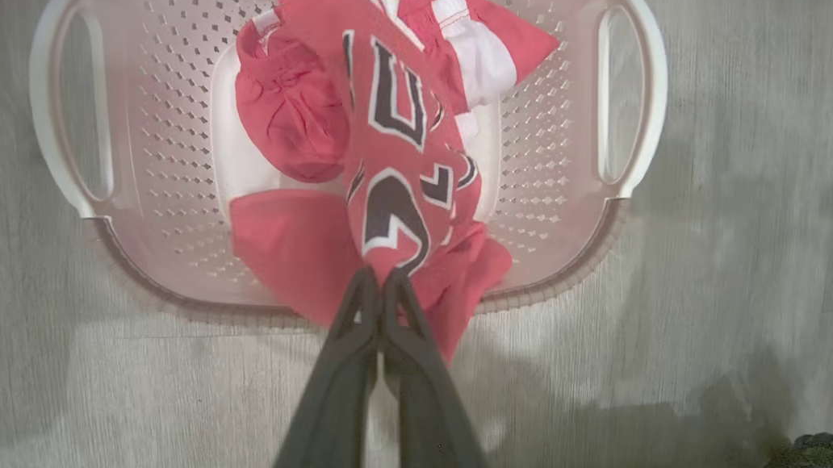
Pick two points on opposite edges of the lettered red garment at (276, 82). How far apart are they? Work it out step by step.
True span: about 12.0 cm
Endpoints: (246, 24), (327, 181)
Span in pixels = sqrt((327 - 246)^2 + (181 - 24)^2) = 177 px
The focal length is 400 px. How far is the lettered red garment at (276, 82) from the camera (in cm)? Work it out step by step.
Distance from the camera = focal length * true span / span in pixels = 400 * 12.0 / 177 = 27.1 cm
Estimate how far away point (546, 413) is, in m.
0.422
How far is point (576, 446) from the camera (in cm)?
43.2
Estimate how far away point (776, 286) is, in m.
0.449
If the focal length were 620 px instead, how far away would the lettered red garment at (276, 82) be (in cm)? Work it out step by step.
Distance from the camera = focal length * true span / span in pixels = 620 * 12.0 / 177 = 42.0 cm
